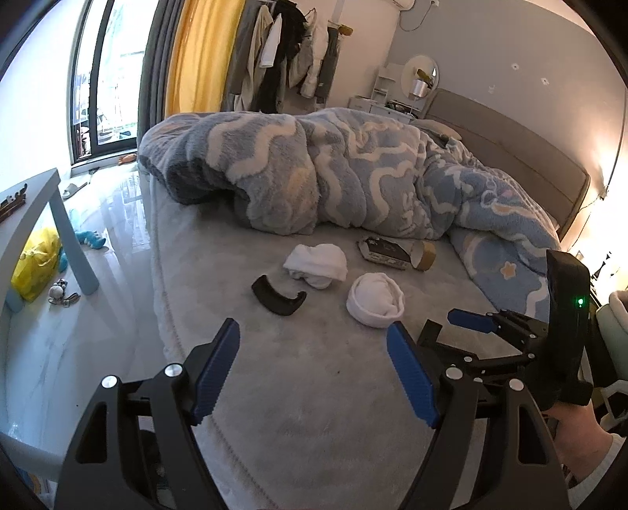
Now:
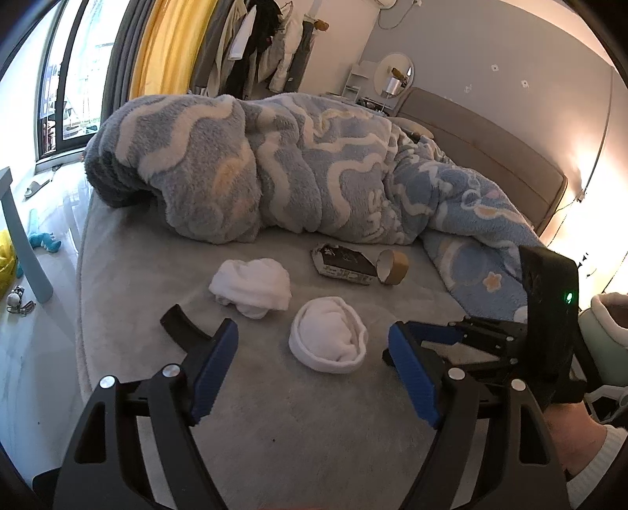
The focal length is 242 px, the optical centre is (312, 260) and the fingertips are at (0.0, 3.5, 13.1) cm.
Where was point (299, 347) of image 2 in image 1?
[355, 305]
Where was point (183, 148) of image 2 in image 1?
[265, 159]
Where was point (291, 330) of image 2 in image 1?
[348, 296]
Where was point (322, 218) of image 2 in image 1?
[366, 215]
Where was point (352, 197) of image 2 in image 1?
[390, 198]
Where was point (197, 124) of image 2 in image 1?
[273, 140]
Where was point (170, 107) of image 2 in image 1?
[249, 126]
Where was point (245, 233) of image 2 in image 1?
[306, 226]
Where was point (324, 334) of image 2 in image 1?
[374, 296]
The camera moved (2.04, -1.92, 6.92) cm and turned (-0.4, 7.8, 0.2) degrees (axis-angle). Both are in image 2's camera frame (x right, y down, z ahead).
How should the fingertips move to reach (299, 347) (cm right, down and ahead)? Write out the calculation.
Match in image 1: (355, 305)
Lens distortion: small
With the camera's turn undone = (355, 305) rotated by (0.4, -7.8, -0.2) degrees = (322, 303)
Parallax in y = 303 − 347 = -44 px
Pixels from centre = 303 − 260 = 43 px
Depth = (focal length × move down − pixels from centre × move ahead) / parallax = (242 × (-1.92) − 43 × 6.92) / (-44) = (-464.64 − 297.56) / (-44) = -762.2 / (-44) = 17.3 cm
Right of the camera ≈ -1.0 cm
Down from the camera ≈ 6.6 cm
Offset = (right, down, depth) − fingertips = (-1.0, 6.6, 17.3) − (0.0, 3.5, 13.1) = (-1.0, 3.1, 4.2) cm
Between the fingers? no
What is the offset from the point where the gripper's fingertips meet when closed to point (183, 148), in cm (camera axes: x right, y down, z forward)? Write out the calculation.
Match in image 1: (265, 159)
Lens distortion: too large to triangulate
Depth by eye ≈ 15.6 cm
Right of the camera ≈ -10.1 cm
Down from the camera ≈ -8.8 cm
Offset = (right, down, depth) − fingertips = (-10.1, -8.8, 15.6) − (0.0, 3.5, 13.1) = (-10.1, -12.3, 2.5) cm
Between the fingers? no
